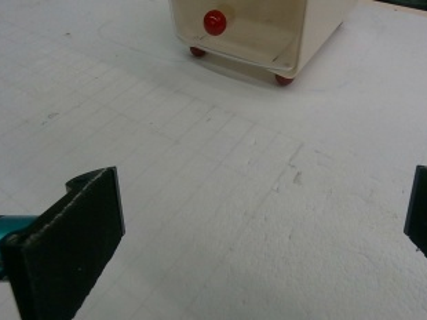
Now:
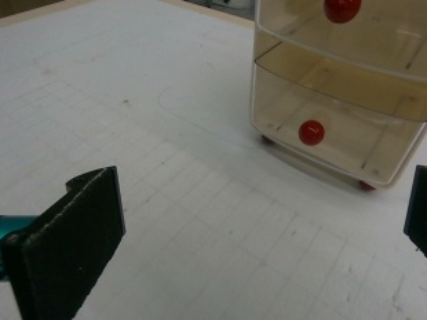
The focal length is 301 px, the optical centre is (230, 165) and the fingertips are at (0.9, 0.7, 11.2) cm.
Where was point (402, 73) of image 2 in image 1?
out of view
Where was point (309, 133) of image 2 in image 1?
[211, 21]
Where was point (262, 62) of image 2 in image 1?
out of view
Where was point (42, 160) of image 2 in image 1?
out of view
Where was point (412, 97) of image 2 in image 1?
out of view
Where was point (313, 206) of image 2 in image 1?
[231, 100]
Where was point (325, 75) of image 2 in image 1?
out of view
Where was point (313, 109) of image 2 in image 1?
[217, 4]
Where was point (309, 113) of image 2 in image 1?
[212, 6]
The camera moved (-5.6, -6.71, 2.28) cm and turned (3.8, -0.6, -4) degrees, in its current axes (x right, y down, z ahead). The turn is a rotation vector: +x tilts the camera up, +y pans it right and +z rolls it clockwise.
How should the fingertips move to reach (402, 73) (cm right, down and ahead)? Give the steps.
Same point in image 1: out of view, so can't triangulate
Depth ~ 16.4 cm
Right of the camera = (x - centre x) * depth / focal length = (402 - 230) * 16.4 / 301 = 9.4 cm
Down from the camera = (y - centre y) * depth / focal length = (73 - 165) * 16.4 / 301 = -5.0 cm
From the fingertips = (right, down, depth) - fingertips = (9.4, -5.0, 16.4) - (0.9, 0.7, 11.2) = (8.5, -5.7, 5.2) cm
Between the fingers? no
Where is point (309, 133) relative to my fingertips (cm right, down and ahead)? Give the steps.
Same point in image 1: (211, 21)
Lens distortion: small
With the camera's turn undone = (211, 21) rotated by (-3.8, 0.6, 4) degrees = (224, 44)
Disparity in y = 44 - 133 = -89 px
Pixels from centre = 44 - 165 = -121 px
Depth = (focal length * move down - pixels from centre * move ahead) / disparity = (301 * (-6.71) - (-121) * 2.28) / (-89) = (-2019.71 - (-275.88)) / (-89) = -1743.83 / (-89) = 19.6 cm
Right of the camera = (x - centre x) * depth / focal length = (309 - 230) * 19.6 / 301 = 5.1 cm
Down from the camera = (y - centre y) * depth / focal length = (133 - 165) * 19.6 / 301 = -2.1 cm
From the fingertips = (right, down, depth) - fingertips = (5.1, -2.1, 19.6) - (0.9, 0.7, 11.2) = (4.2, -2.8, 8.4) cm
Between the fingers? no
